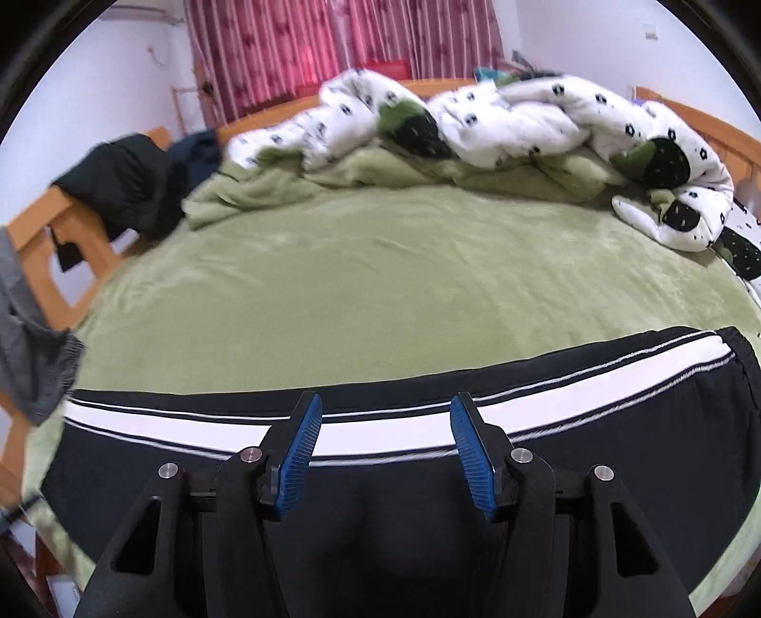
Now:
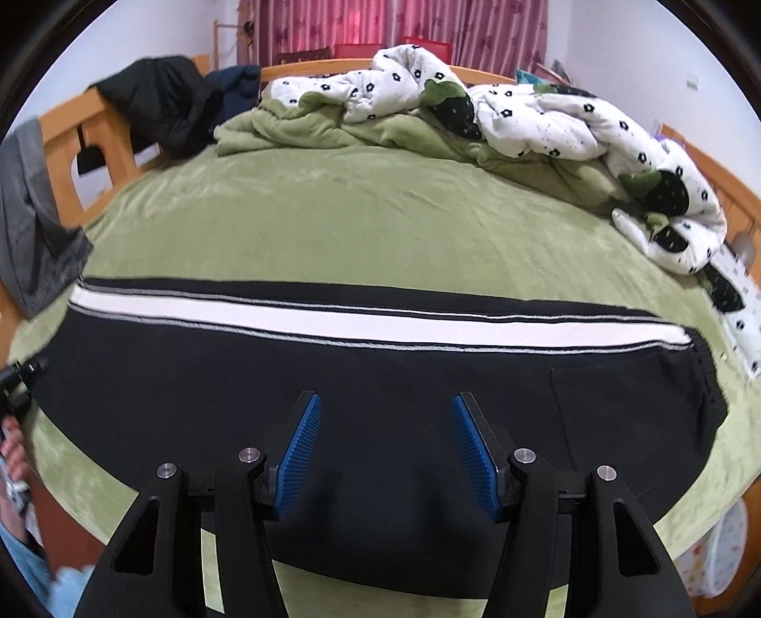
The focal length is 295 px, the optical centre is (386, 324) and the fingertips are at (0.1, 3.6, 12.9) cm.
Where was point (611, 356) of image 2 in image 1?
[642, 404]
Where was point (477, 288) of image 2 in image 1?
[463, 355]
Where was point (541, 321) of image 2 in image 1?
[549, 387]
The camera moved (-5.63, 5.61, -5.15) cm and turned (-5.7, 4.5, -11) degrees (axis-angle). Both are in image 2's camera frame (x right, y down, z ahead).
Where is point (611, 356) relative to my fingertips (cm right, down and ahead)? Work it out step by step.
Match in image 1: (642, 404)
Lens distortion: too large to triangulate
Depth by eye ≈ 24.6 cm
Right of the camera ≈ 24.2 cm
Down from the camera ≈ 3.4 cm
From the fingertips = (right, down, depth) − fingertips = (24.2, 3.4, 24.6) − (0.1, 3.6, 12.9) = (24.1, -0.2, 11.7) cm
Between the fingers? no
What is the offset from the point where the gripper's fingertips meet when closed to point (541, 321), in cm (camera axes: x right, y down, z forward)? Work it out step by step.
Match in image 1: (549, 387)
Lens distortion: too large to triangulate
Depth by eye ≈ 27.4 cm
Right of the camera ≈ 16.0 cm
Down from the camera ≈ -0.4 cm
From the fingertips = (right, down, depth) − fingertips = (16.0, -0.4, 27.4) − (0.1, 3.6, 12.9) = (15.9, -4.0, 14.5) cm
Between the fingers? no
